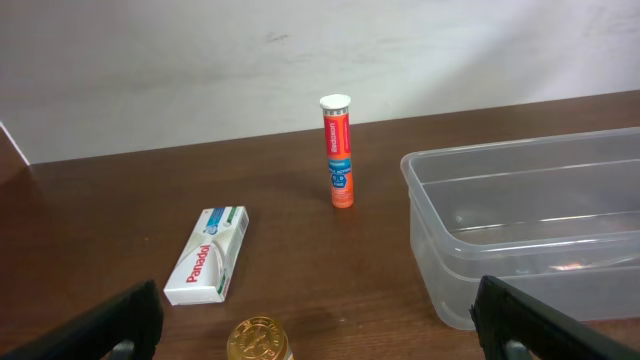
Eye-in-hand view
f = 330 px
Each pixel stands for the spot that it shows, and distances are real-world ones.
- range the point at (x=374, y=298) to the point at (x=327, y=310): 0.044 m
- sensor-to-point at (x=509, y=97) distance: 0.615 m
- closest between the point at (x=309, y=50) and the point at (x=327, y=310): The point at (x=327, y=310)
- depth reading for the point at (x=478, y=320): 0.094 m
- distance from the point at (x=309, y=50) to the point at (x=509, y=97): 0.390 m
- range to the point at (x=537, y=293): 0.227 m
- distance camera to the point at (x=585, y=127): 0.520 m
